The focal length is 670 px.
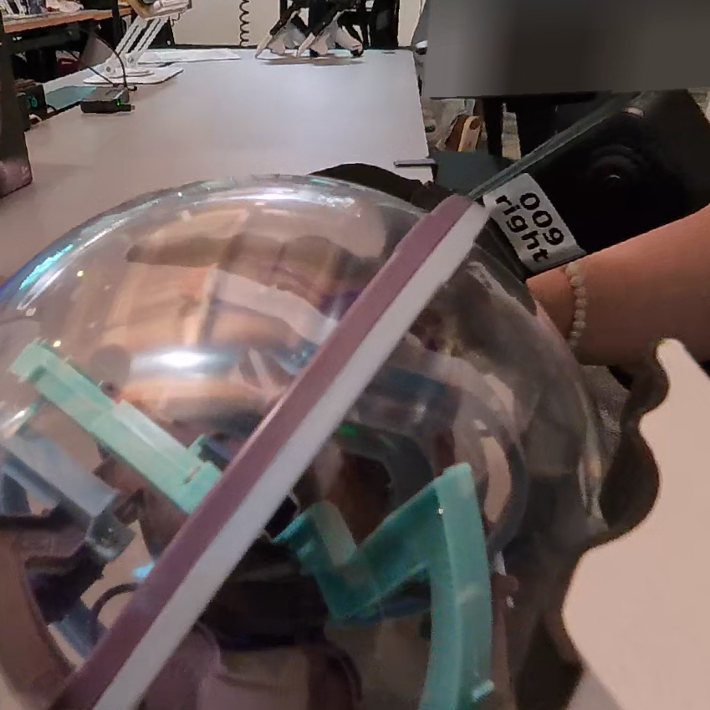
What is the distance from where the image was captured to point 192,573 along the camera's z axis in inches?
3.48

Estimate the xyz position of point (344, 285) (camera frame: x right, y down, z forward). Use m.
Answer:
(-0.003, -0.013, 0.133)

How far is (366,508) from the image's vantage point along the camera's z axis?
119 mm

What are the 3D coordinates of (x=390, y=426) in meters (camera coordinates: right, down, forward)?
(0.005, 0.013, 0.122)

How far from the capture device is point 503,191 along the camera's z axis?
0.28 meters

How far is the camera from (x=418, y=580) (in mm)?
117

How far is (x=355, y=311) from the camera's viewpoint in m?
0.11

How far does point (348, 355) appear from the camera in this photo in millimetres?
105

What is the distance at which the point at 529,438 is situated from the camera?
0.449 feet

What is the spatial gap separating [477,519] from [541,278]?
25.7cm

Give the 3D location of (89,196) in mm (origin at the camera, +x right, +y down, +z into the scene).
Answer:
(-270, -159, 648)

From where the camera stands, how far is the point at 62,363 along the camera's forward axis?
12.0 centimetres

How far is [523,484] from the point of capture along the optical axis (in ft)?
0.44
